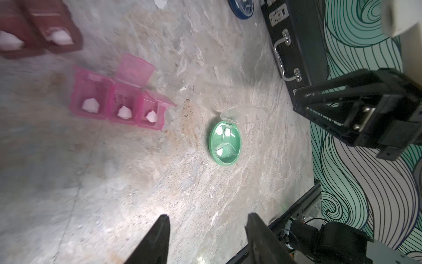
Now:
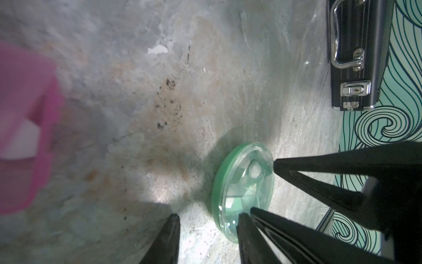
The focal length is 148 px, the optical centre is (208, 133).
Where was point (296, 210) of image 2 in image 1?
[271, 175]
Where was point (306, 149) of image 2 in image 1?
[272, 134]
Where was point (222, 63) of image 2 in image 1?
[208, 88]
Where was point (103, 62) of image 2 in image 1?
[167, 94]
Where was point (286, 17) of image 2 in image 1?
[242, 60]
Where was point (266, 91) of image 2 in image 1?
[234, 99]
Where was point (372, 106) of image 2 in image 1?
hidden
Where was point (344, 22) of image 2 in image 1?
[283, 54]
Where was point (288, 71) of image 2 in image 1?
[248, 87]
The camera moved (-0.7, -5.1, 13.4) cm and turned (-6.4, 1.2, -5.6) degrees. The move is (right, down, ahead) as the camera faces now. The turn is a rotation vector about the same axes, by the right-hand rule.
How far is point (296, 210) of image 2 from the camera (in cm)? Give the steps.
Same point in image 1: (271, 175)
Lens distortion: small, but non-square pixels can throw off triangulation
Estimated depth ≈ 25.3 cm
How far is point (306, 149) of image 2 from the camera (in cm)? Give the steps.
Same point in image 1: (272, 134)
Lens distortion: small
Without the rotation = (272, 134) rotated by (6.4, -1.2, 5.6) degrees = (269, 124)
Shift in x = 269 - 306 = -37 px
Pixels from centre = 269 - 208 = 61 px
Depth = (focal length * move right - pixels from centre * move ahead) / shift = (148 * (-0.7) - 61 * 13.4) / (-37) = (-103.6 - 817.4) / (-37) = -921 / (-37) = 24.9 cm
